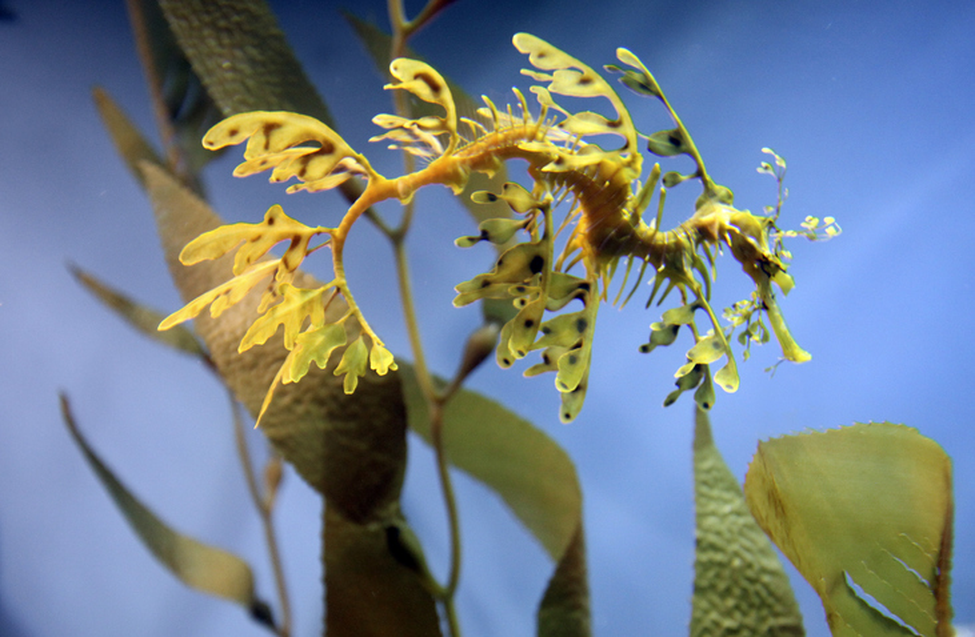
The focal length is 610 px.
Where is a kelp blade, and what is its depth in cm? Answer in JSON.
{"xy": [174, 543], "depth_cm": 28.1}
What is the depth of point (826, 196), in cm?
25.0
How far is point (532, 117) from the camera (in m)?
0.135
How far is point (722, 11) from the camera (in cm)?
24.2
